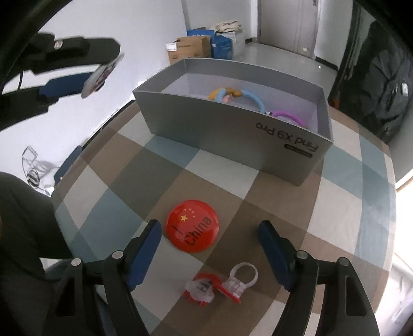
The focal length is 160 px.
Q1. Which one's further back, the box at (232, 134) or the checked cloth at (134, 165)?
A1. The checked cloth

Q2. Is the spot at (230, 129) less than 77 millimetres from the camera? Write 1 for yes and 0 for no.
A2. 0

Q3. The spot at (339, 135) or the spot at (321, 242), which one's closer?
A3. The spot at (321, 242)

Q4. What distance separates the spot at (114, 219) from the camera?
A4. Around 130 millimetres

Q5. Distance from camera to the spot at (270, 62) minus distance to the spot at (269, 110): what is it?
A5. Around 1033 millimetres

